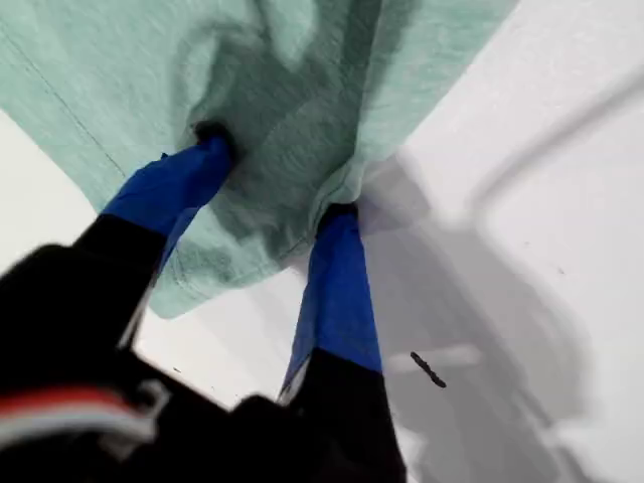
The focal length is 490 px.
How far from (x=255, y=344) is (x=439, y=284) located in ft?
0.28

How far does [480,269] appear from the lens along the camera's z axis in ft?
0.42

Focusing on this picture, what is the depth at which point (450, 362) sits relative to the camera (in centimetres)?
15.5

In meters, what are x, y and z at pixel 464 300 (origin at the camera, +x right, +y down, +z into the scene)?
(0.041, 0.016, 0.138)

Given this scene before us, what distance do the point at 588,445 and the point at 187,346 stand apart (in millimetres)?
154

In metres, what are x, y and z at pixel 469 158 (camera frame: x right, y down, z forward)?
(0.034, -0.019, 0.112)

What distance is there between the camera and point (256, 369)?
0.667 feet

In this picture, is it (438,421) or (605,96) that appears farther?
(438,421)

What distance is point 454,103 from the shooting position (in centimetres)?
10.6

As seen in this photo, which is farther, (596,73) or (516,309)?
(516,309)

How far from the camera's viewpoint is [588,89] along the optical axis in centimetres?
9.6

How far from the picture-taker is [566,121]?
10.0 cm

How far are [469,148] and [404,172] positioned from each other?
0.02 meters

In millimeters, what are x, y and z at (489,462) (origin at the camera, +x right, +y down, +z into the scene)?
(61, 79, 178)

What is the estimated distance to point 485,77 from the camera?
101mm

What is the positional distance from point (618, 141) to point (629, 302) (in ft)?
0.14

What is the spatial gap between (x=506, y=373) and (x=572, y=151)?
0.07m

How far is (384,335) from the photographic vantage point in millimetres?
160

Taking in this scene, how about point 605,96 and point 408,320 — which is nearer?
point 605,96

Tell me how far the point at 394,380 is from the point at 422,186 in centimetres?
8.0

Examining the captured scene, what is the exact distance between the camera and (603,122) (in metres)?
0.10
